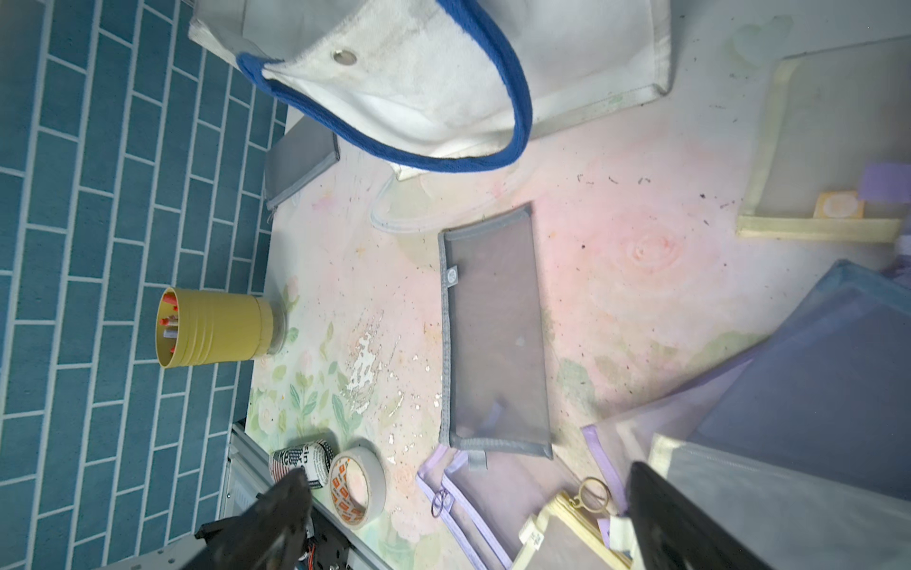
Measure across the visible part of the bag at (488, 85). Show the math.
Physical size ≈ 32.0 cm
Endpoints: (256, 85), (668, 85)
Apparent size = 668 − 256 = 412 px
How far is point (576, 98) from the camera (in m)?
0.298
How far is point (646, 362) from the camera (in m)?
0.267
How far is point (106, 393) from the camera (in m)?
0.526
